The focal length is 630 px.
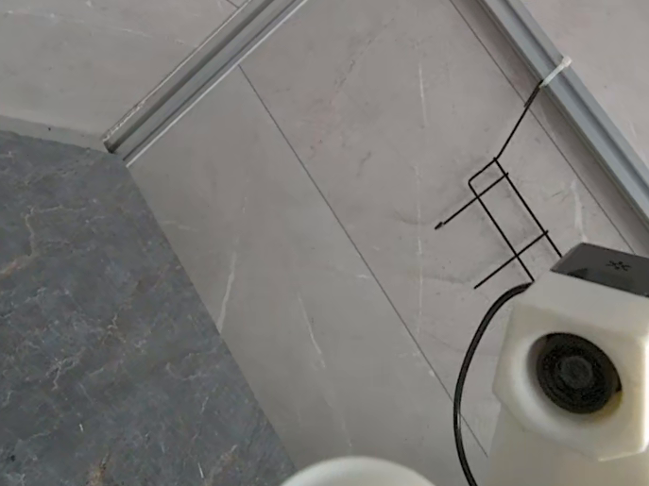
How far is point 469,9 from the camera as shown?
28.10 inches

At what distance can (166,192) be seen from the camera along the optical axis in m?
0.86

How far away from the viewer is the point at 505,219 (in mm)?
700

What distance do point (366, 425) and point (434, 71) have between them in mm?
400

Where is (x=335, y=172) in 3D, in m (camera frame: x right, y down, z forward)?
(0.017, -0.083, 0.775)

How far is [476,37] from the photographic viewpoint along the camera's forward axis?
2.336 feet

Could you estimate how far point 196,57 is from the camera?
0.80m

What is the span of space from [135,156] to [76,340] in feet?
1.16

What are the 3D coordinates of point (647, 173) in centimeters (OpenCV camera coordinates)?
(33.2, -6.8, 62.5)

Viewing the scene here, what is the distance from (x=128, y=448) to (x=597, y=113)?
21.22 inches

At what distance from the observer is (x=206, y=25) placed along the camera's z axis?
0.77 metres

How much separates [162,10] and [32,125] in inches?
7.17

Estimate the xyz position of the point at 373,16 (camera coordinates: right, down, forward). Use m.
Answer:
(0.062, -0.258, 0.757)

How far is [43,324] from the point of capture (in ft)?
1.77

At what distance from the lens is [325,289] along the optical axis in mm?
780

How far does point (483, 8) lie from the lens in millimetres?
701

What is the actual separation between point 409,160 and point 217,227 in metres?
0.27
